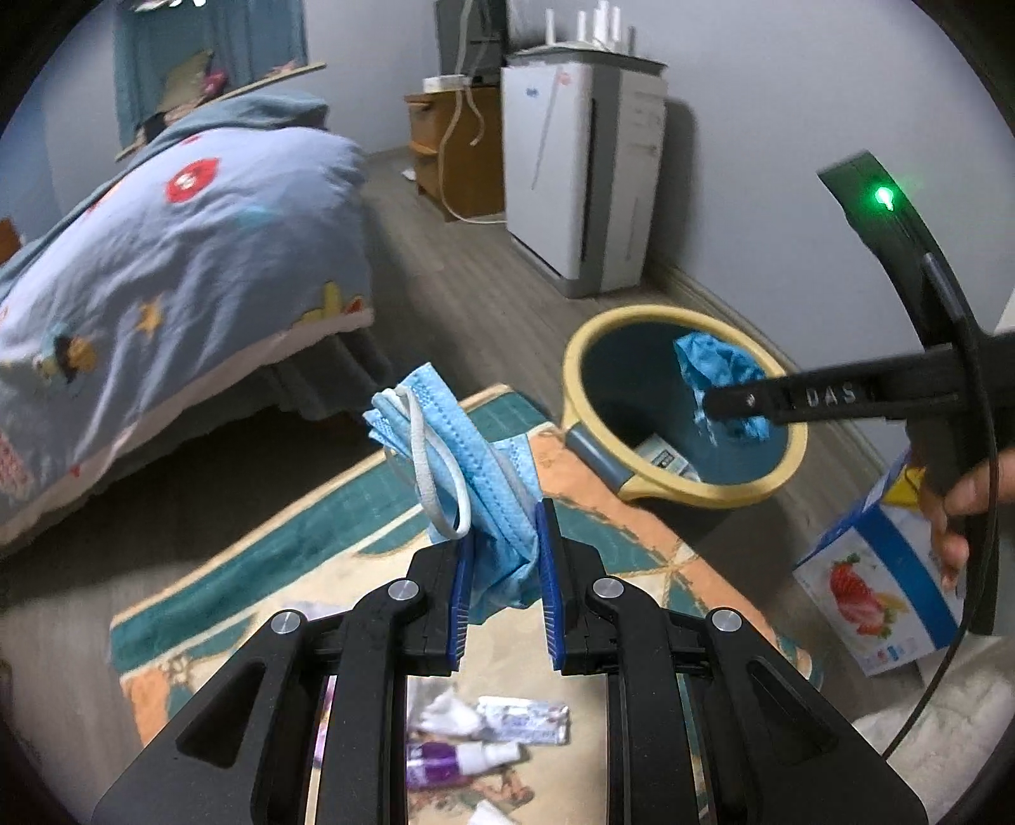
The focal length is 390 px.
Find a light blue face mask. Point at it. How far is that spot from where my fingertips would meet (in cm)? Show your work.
Where the fingertips would meet: at (507, 521), depth ≈ 13.1 cm
Light blue face mask: at (474, 476), depth ≈ 11.4 cm
Forward = object depth − fingertip depth = 11.4 − 13.1 = -1.7 cm
Right of the fingertips ≈ -1.0 cm
Down from the fingertips ≈ -1.8 cm
Straight-line distance = √(forward² + right² + down²) = √((-1.7)² + (-1.0)² + (-1.8)²) = 2.7 cm
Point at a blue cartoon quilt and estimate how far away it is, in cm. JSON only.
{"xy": [220, 259], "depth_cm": 29.3}
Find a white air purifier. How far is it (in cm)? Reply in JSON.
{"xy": [583, 110], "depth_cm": 56.7}
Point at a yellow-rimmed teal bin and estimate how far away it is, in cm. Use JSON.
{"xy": [625, 391], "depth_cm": 48.8}
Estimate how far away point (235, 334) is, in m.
0.33
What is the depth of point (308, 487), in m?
0.58
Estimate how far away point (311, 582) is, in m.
0.26
